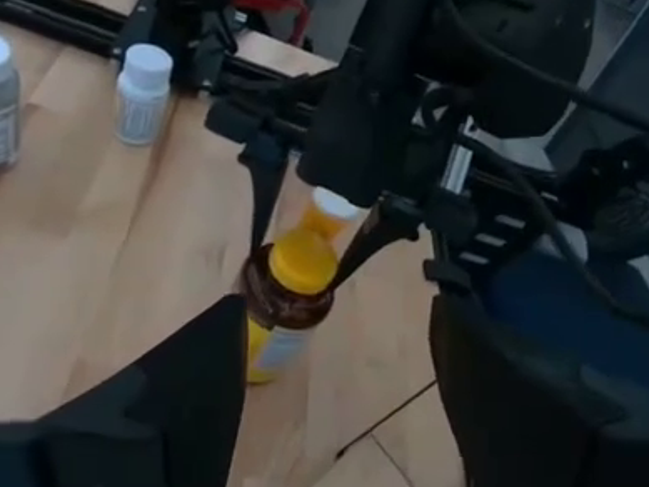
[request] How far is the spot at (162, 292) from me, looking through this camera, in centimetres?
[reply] 46 cm
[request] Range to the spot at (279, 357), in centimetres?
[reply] 41 cm
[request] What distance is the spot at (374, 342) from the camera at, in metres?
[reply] 0.53 m
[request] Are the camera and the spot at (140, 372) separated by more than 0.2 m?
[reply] No
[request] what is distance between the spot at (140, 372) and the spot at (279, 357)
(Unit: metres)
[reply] 0.35 m
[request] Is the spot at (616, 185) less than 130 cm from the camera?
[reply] Yes
